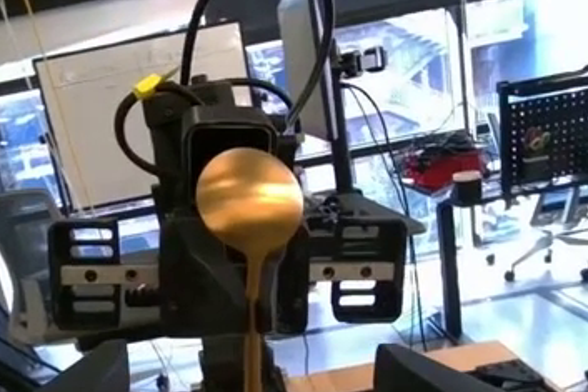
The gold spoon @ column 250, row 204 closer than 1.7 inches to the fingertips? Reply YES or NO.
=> NO.
